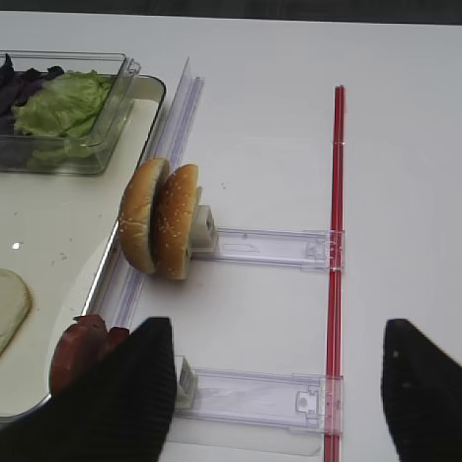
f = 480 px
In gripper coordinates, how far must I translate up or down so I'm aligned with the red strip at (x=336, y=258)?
Down: 10.3 cm
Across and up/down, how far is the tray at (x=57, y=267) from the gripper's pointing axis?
Left: 18.2 cm; down: 10.8 cm
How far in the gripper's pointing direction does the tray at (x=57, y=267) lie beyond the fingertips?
26.2 cm
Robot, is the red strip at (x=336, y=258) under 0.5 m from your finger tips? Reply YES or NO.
YES
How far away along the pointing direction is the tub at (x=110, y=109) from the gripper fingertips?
38.6 cm
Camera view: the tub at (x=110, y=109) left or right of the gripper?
Left
